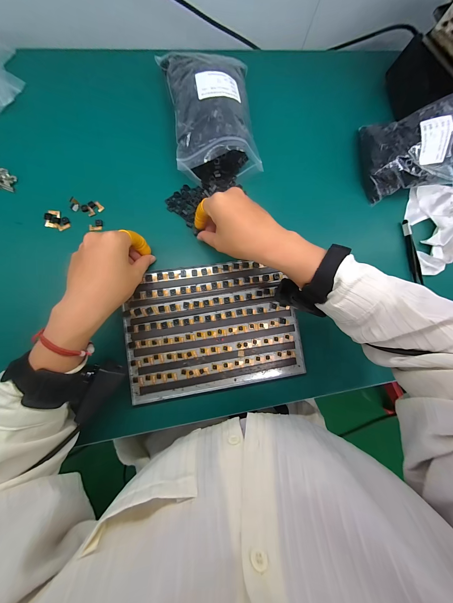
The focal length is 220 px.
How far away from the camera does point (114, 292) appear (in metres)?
0.24

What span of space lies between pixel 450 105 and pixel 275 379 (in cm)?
48.6

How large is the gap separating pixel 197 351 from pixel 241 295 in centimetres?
10.5

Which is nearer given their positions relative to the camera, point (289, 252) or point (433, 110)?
point (289, 252)

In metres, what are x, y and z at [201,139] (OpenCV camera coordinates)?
(-0.037, -0.234, 0.313)

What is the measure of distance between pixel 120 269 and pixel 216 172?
0.703 feet

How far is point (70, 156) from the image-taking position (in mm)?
385

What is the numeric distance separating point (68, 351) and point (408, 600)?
0.979 ft

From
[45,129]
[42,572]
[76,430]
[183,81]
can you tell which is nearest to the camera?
[42,572]

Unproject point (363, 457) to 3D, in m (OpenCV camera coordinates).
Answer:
(0.141, 0.161, 0.224)

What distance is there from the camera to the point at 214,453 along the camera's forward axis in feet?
0.72

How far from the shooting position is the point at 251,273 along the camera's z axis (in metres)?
0.33

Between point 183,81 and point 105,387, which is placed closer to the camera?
point 105,387

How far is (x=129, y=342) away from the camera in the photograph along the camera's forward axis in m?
0.30

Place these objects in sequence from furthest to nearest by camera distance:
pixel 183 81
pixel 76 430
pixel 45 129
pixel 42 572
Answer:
pixel 45 129
pixel 183 81
pixel 76 430
pixel 42 572

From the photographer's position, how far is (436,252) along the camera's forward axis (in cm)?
36.4

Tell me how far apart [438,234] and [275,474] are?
17.71 inches

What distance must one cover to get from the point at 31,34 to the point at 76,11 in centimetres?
10.4

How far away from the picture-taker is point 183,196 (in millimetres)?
335

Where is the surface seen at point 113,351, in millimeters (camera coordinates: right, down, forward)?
(-147, 65, 284)

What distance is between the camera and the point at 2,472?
0.20 metres

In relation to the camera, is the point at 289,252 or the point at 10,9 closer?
the point at 289,252

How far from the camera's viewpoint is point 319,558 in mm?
147
